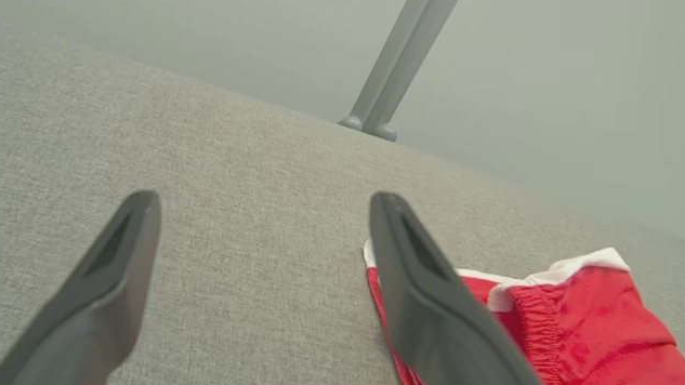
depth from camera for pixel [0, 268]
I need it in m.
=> Roughly 0.201 m.
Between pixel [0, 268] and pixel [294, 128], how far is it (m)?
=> Roughly 0.259 m.
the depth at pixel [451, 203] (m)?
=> Roughly 0.424 m.
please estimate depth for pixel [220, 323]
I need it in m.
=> Roughly 0.233 m.
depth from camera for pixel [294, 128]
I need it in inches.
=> Roughly 16.6 in.
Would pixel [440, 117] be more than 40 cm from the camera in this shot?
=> Yep.
